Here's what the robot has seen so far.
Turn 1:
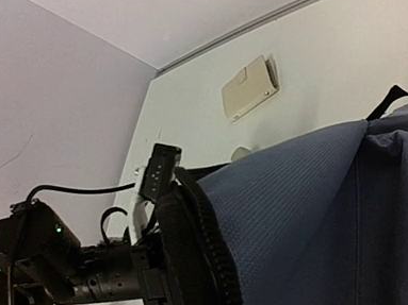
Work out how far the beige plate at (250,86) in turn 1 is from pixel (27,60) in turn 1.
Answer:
596 mm
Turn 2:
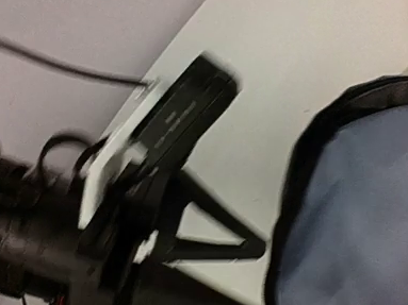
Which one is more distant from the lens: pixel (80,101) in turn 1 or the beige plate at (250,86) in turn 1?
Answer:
Pixel (80,101) in turn 1
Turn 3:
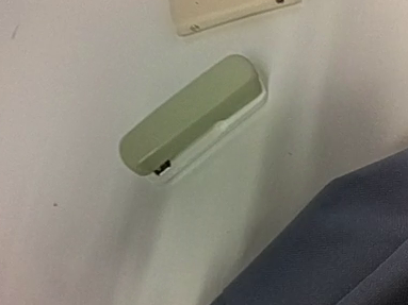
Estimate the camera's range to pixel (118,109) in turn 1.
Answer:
986 mm
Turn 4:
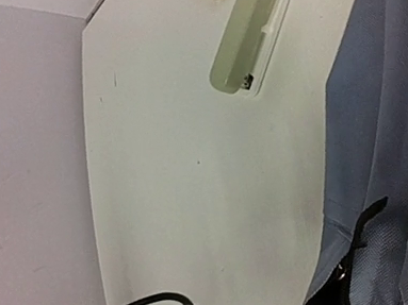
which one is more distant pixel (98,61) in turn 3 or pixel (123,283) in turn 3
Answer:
Pixel (98,61) in turn 3
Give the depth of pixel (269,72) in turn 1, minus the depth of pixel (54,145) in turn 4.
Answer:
-98 mm
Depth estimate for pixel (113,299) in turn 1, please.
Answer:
320 mm
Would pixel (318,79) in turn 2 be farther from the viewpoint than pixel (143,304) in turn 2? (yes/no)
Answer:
Yes
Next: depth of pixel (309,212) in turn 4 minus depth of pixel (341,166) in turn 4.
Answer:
86 mm
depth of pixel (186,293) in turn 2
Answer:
145 mm
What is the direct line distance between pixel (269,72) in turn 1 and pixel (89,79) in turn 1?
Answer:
556 mm
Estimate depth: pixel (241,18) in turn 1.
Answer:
747 mm
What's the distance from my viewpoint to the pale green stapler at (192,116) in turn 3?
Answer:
229 mm
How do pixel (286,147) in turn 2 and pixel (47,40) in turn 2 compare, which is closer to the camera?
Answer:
Pixel (286,147) in turn 2
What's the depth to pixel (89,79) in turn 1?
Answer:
941 mm
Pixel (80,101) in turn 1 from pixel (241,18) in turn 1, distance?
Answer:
462 mm
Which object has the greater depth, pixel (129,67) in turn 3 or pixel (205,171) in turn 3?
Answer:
Pixel (129,67) in turn 3
